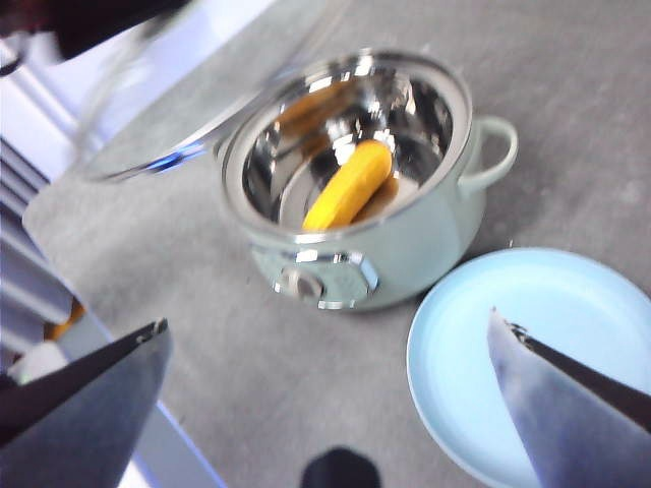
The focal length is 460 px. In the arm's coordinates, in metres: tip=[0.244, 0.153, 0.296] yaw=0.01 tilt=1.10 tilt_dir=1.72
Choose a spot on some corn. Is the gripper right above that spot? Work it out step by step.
Corn: at (348, 186)
Going straight down, the gripper lands: below the image
Error right in the image ≈ -0.032 m
Error up in the image ≈ 0.262 m
Image right, in the arm's axes = (cos(yaw), sin(yaw)) = (cos(0.01), sin(0.01)) = (1.000, 0.010)
Image up, in the arm's axes = (-sin(yaw), cos(yaw)) = (-0.010, 1.000)
Move = error right × image right + error up × image up = -0.032 × (1.000, 0.010) + 0.262 × (-0.010, 1.000) = (-0.035, 0.262) m
Target = tip + move = (0.244, 0.153) + (-0.035, 0.262) = (0.209, 0.415) m
Distance to move = √((-0.035)² + 0.262²) = 0.264 m
Lined up (within 0.02 m)? 0.264 ≥ 0.02, so no
